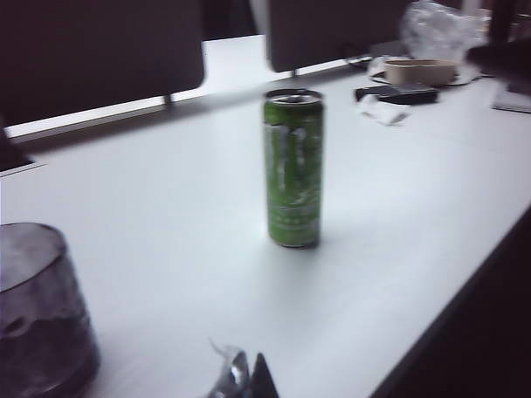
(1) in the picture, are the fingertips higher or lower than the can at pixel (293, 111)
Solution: The fingertips are lower in the picture.
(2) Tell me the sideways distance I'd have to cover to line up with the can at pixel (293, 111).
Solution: The sideways correction needed to align the end effector with the can at pixel (293, 111) is 12 mm to the right.
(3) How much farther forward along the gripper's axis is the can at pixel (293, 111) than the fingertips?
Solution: In the pointing direction, the distance still to close between the jaws and the can at pixel (293, 111) is 264 mm.
